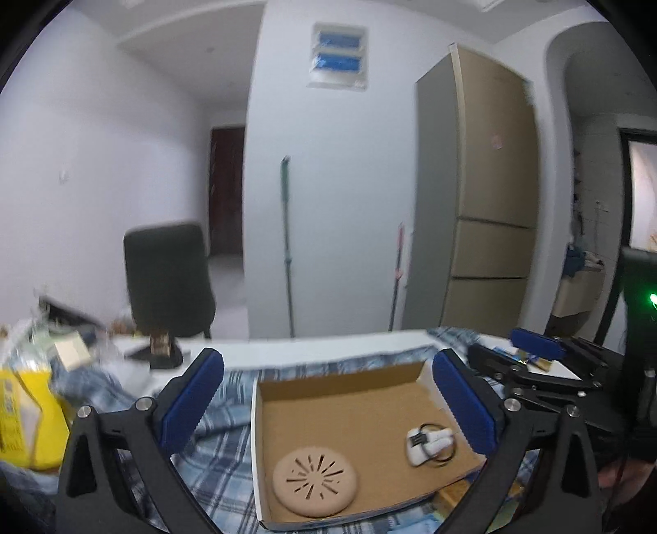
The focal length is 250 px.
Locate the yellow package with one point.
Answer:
(25, 415)

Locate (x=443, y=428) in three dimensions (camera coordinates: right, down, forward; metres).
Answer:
(0.143, 0.188, 0.250)

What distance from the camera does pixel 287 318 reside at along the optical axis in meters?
1.478

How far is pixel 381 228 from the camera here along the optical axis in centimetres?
137.3

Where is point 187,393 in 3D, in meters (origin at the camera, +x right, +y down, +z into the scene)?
(-0.051, 0.042, 0.074)

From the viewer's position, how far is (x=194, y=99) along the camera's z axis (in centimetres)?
240.5

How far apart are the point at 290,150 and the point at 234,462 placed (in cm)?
132.4

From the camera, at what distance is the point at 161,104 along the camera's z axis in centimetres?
173.9

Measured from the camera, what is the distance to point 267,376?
0.350 metres

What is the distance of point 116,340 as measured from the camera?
0.362 metres

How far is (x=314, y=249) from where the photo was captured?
4.504ft

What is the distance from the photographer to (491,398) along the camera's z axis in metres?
0.068

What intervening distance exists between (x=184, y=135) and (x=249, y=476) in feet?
11.453

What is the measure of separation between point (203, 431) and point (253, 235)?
119.7 centimetres

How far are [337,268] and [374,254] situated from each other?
0.740ft

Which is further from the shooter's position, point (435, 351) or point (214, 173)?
point (214, 173)

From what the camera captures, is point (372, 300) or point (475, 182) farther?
point (372, 300)

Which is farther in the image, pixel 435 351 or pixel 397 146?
pixel 397 146
